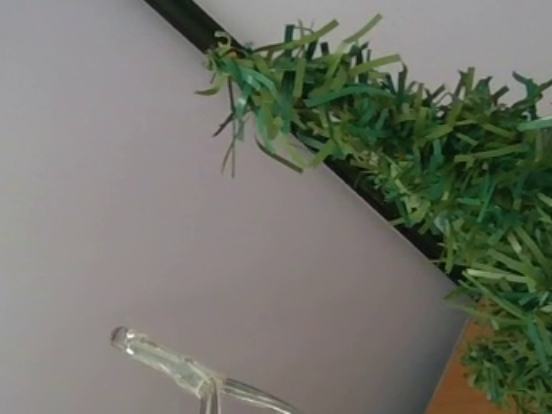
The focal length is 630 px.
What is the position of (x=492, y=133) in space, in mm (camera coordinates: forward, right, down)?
(159, 51, -17)

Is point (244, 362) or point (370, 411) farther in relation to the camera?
point (370, 411)

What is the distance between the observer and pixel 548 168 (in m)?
0.17

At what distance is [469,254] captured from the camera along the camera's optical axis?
18.9 cm

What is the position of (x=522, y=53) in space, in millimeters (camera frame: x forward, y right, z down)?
(623, 227, -142)

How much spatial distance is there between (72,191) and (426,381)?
535 mm

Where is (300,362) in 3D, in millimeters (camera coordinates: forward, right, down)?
(778, 29, 194)

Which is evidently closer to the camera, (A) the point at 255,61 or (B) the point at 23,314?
(A) the point at 255,61

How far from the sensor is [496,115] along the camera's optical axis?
15.8 cm

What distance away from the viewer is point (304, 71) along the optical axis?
0.14 m

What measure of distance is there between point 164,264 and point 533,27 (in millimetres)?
440

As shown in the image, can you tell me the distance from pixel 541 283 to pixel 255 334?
0.60m

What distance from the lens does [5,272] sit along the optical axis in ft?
2.06

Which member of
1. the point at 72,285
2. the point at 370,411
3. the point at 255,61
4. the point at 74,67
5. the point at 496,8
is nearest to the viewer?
the point at 255,61

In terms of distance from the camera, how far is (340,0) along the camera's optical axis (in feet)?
2.22

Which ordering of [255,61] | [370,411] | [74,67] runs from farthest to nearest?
1. [370,411]
2. [74,67]
3. [255,61]

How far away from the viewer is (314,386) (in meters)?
0.78

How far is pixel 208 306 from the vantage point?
735mm

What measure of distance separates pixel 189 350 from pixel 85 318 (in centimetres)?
12.7

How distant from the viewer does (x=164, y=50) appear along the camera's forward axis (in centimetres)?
78.7

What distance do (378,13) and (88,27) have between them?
0.34 metres

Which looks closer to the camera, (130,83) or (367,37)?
(367,37)

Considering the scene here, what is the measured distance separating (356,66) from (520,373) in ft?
0.48
